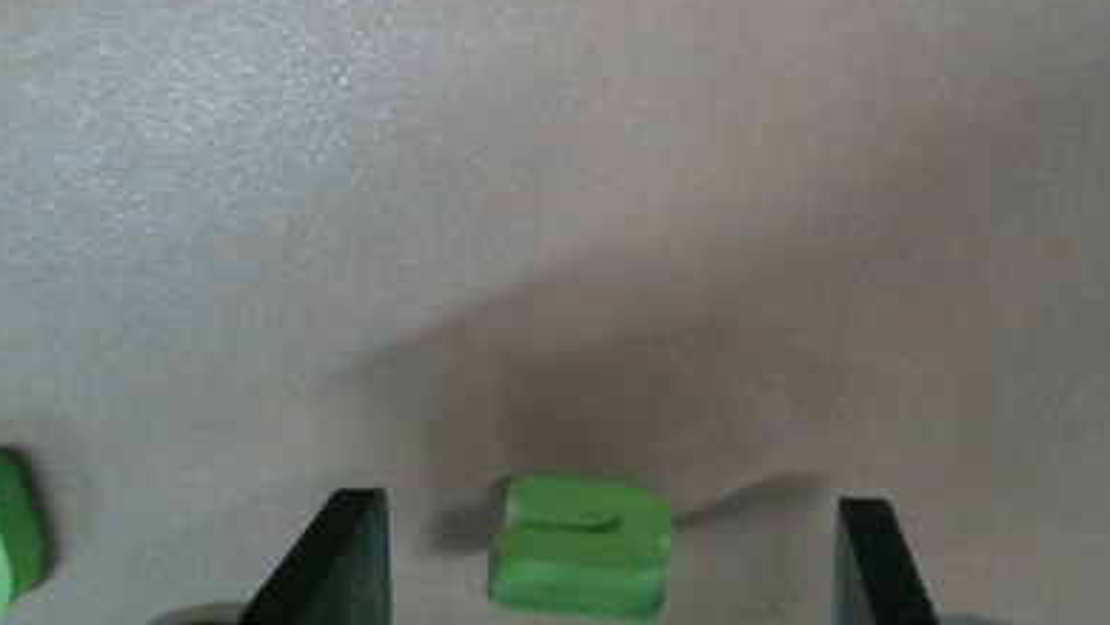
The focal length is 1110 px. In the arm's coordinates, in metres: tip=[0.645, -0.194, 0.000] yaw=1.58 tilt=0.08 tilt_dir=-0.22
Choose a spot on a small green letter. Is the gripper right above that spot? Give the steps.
Small green letter: pixel (580, 546)
Where the gripper would land: (610, 576)
Offset right in the image: about -0.004 m
Offset up in the image: about 0.011 m
Image right, in the arm's axes = (cos(yaw), sin(yaw)) = (cos(1.58), sin(1.58)) = (-0.009, 1.000)
Image up, in the arm's axes = (-sin(yaw), cos(yaw)) = (-1.000, -0.009)
Move = offset right * image right + offset up * image up = -0.004 * (-0.009, 1.000) + 0.011 * (-1.000, -0.009) = (-0.011, -0.004) m
New position = tip + move = (0.645, -0.194) + (-0.011, -0.004) = (0.634, -0.198) m
Length of the move = sqrt((-0.011)^2 + (-0.004)^2) = 0.012 m
Lined up (within 0.02 m)? 0.012 < 0.02, so yes
